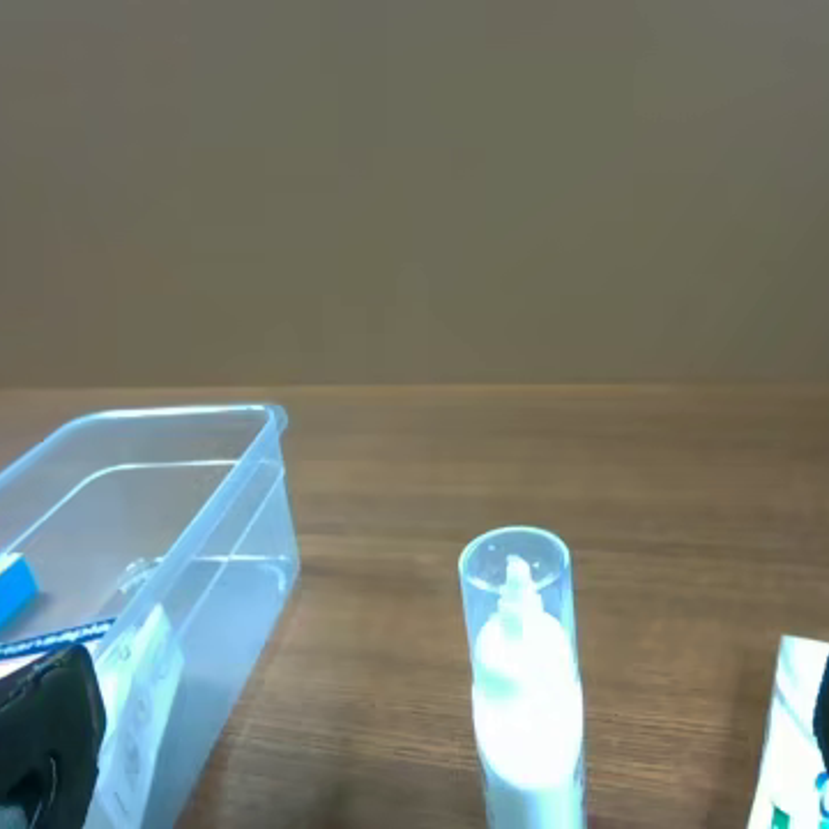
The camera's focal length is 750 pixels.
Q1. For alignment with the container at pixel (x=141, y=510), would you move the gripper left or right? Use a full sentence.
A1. Relative to the gripper, the container at pixel (x=141, y=510) is on the left.

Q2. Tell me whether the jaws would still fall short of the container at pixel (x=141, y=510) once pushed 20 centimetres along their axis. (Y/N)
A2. Y.

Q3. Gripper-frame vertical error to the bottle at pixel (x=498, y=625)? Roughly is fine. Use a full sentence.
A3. The gripper's vertical error to the bottle at pixel (x=498, y=625), expressed in its own frame, is 6 centimetres down.

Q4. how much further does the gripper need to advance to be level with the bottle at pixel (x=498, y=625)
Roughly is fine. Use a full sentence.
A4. Ignoring sideways offset, the bottle at pixel (x=498, y=625) is ahead of the fingertips along the tool axis by 8 centimetres.

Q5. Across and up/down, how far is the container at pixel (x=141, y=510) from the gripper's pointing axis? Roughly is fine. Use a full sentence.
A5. The in-plane displacement from the gripper axis to the container at pixel (x=141, y=510) amounts to 20 centimetres left and 16 centimetres down.

